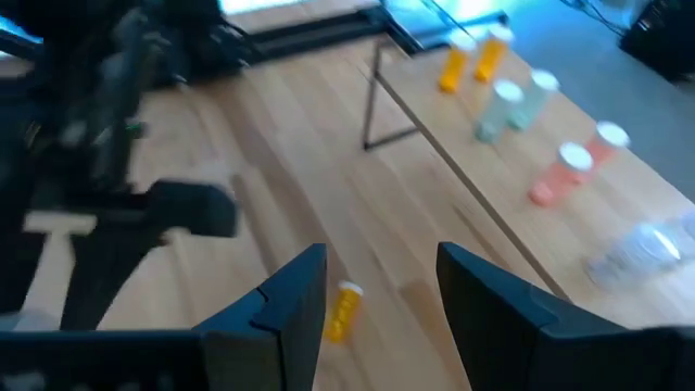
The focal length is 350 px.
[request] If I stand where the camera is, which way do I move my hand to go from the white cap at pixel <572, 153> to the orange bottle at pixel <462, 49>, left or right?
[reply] left
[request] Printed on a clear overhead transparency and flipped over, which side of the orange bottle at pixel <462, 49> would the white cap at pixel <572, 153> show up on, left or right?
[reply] left
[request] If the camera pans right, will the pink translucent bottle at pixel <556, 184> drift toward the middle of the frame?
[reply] yes
